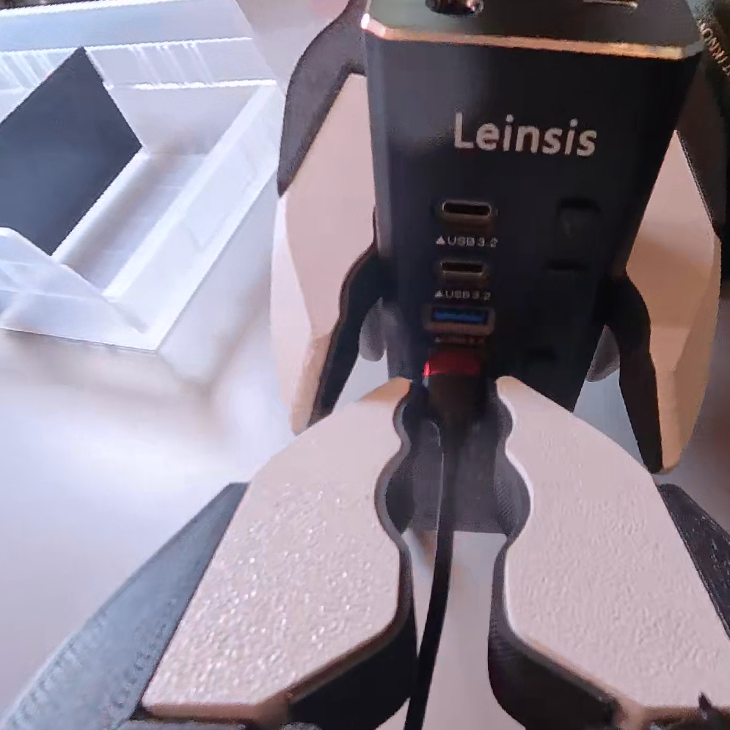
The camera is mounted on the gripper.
Q: How far is the white tray at 178,271 from where the picture was taken?
A: It's about 37.7 cm away.
Q: Where along the depth axis is point 43,146, counting from the camera?
A: Approximately 46.4 cm.
Q: Roughly how far is the black upright hub at 529,180 from the white tray at 178,271 in the actual scene?
A: I'd say 30.5 cm.
Q: How far does the camera sit from the black upright hub at 529,180?
A: Approximately 10.3 cm.
Q: how far away is point 709,656 from the camera in this shot
A: I'd say 6.0 cm.
